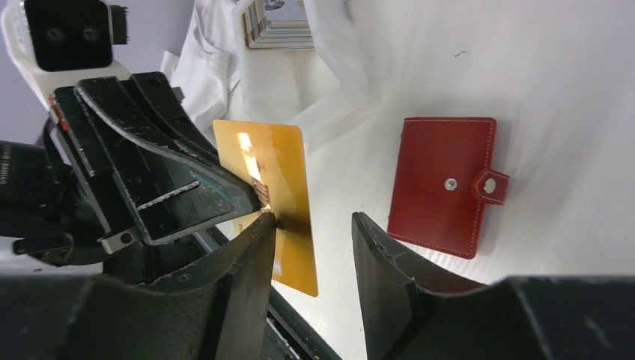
<question>What's the grasp width for the card holder? (Unit: cm) Use a full sentence.</question>
<answer>The card holder is roughly 8.5 cm across.</answer>
<question>Which is farther from the spot the photo was taken from, the yellow card or the card holder? Use a full sentence.</question>
<answer>Looking at the yellow card and the card holder, the one further back is the card holder.</answer>
